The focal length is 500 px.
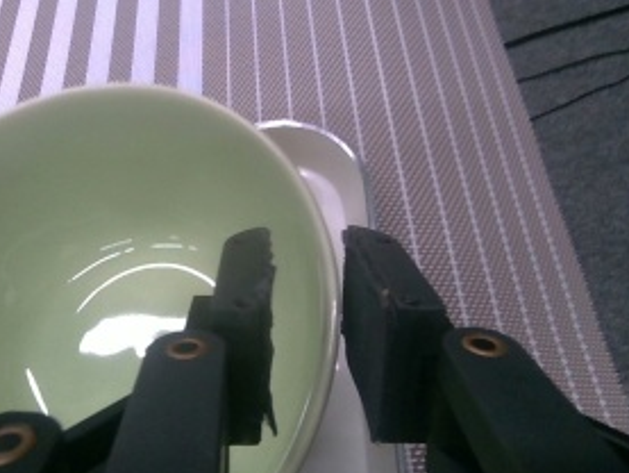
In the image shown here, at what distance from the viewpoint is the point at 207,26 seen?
8.95 inches

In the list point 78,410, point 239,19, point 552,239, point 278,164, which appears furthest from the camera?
point 239,19

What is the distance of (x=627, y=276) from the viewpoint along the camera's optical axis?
85.1 cm

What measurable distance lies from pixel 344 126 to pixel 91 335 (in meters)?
0.12

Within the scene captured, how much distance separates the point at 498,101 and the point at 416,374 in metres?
0.18

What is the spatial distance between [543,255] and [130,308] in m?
0.15

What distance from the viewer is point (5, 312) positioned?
14.6 cm

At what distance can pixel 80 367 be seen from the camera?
0.503 feet

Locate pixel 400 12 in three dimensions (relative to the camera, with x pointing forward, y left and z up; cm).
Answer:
(22.8, -3.8, 10.2)

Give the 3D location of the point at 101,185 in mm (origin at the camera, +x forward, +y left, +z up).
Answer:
(146, 66, 16)

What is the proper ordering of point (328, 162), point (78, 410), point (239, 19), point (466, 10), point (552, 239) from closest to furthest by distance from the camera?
point (78, 410) < point (328, 162) < point (552, 239) < point (239, 19) < point (466, 10)

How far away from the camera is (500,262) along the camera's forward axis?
7.25 inches

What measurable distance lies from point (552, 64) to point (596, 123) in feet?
0.52

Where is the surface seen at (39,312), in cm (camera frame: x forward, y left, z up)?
(15.4, 9.1, -2.5)

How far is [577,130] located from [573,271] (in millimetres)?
893

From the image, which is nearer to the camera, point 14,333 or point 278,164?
point 278,164

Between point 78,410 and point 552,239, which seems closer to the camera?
point 78,410

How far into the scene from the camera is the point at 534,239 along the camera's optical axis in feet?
0.65

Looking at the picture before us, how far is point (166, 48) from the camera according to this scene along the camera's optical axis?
0.22m

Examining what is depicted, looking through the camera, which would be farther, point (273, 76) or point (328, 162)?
point (273, 76)

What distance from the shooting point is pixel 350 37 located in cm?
21.7

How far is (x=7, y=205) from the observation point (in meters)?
0.13

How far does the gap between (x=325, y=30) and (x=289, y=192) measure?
0.478 ft
